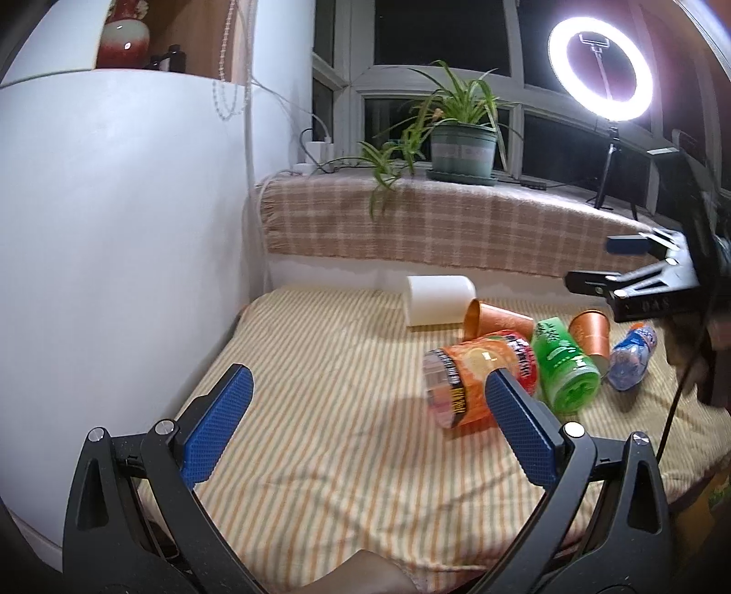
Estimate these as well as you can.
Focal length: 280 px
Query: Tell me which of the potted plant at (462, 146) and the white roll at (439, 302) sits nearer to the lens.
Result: The white roll
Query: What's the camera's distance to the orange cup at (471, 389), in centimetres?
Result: 21.4 centimetres
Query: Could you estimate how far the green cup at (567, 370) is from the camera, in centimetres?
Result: 23.0 centimetres
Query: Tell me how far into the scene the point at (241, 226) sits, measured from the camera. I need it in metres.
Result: 0.461 metres
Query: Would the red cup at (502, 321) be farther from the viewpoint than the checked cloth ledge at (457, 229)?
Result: No
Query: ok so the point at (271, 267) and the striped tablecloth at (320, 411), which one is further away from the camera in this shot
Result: The point at (271, 267)
